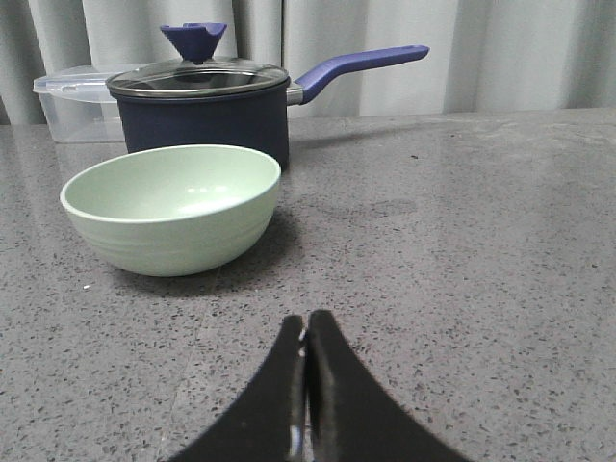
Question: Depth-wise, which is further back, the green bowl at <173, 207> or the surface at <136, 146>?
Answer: the surface at <136, 146>

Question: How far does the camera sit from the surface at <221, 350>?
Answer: 23.7 centimeters, roughly.

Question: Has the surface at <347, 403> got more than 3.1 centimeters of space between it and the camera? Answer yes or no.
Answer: Yes.

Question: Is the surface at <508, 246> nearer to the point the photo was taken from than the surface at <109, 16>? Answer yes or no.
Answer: Yes.

